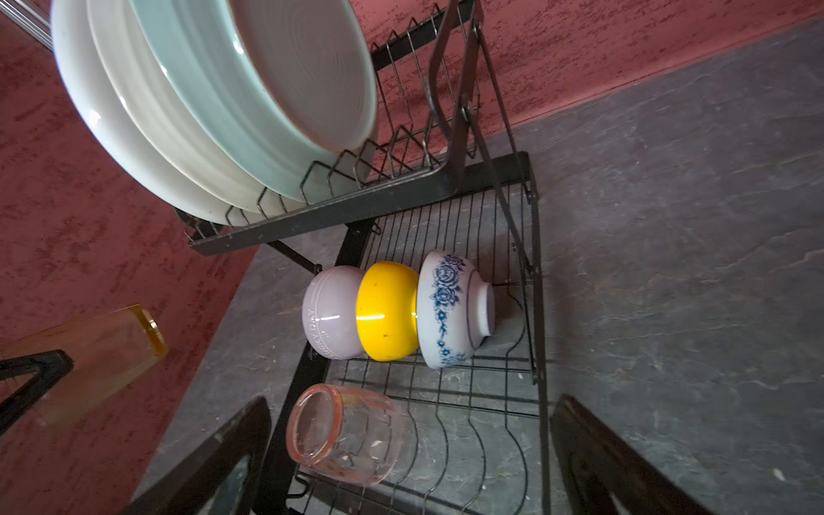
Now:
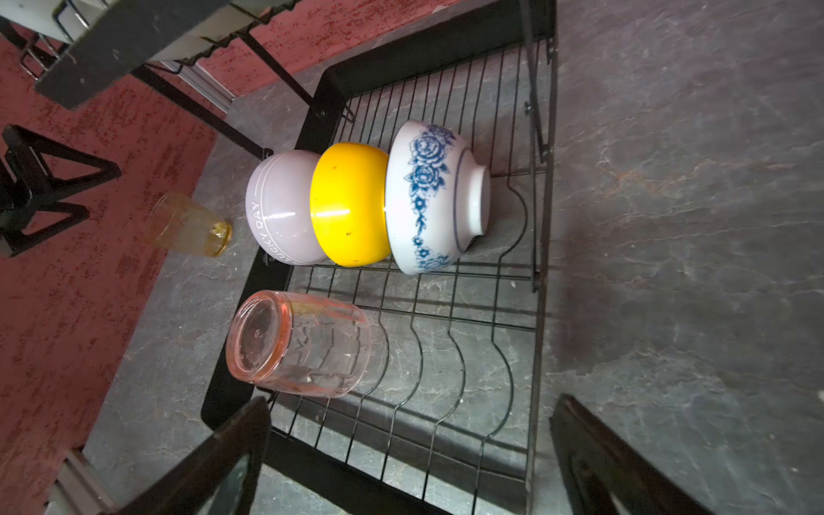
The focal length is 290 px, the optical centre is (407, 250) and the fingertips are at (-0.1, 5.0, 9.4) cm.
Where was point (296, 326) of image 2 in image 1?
[344, 415]
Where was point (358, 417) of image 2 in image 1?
[392, 506]
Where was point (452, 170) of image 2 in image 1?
[464, 289]
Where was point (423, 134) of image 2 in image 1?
[441, 264]
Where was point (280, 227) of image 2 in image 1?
[327, 328]
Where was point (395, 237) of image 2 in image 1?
[423, 340]
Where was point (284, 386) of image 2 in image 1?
[333, 471]
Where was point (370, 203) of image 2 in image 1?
[401, 310]
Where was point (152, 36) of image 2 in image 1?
[288, 232]
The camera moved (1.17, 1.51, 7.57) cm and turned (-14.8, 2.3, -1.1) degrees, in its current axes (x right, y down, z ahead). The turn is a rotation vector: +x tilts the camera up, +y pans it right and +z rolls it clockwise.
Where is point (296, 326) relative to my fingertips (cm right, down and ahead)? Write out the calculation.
In image 1: (344, 415)
Lens distortion: small
With the camera's turn undone = (344, 415) rotated by (14.8, -2.3, 1.1) degrees = (336, 327)
Disparity in x = 336 - 296 = 40 px
Pixels from centre = 336 - 407 = -71 px
Depth = (focal length × move right - pixels from centre × move ahead) / disparity = (290 × 1.17 - (-71) × 7.57) / 40 = (339.3 - (-537.47)) / 40 = 876.77 / 40 = 21.9 cm
Right of the camera ≈ -8.4 cm
Down from the camera ≈ 5.4 cm
From the fingertips = (right, down, depth) - fingertips = (-8.4, 5.4, 21.9) - (-0.1, 5.0, 9.4) = (-8.3, 0.4, 12.5) cm
Would closing now pinch that exact spot? no
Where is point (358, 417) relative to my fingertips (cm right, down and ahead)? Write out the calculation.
In image 1: (392, 506)
Lens distortion: small, but non-square pixels can throw off triangulation
Depth by eye ≈ 24.9 cm
Right of the camera ≈ -4.2 cm
Down from the camera ≈ 13.5 cm
From the fingertips = (right, down, depth) - fingertips = (-4.2, 13.5, 24.9) - (-0.1, 5.0, 9.4) = (-4.1, 8.5, 15.5) cm
Would closing now pinch that exact spot? no
